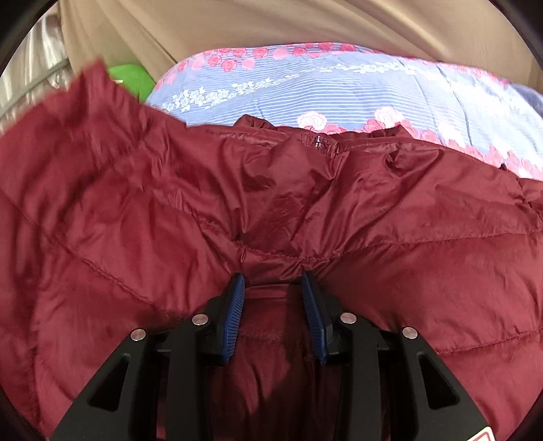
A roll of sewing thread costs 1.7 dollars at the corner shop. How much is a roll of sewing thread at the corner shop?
A roll of sewing thread costs 1.7 dollars there.
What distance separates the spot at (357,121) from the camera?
about 0.237 m
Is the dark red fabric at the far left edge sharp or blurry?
Blurry
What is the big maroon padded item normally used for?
Keeping warm when worn
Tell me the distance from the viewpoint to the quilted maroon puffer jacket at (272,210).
about 0.135 m
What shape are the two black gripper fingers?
They are long and narrow, tapering towards their tips.
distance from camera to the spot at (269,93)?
about 0.309 m
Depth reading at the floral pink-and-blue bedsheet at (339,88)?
about 0.254 m
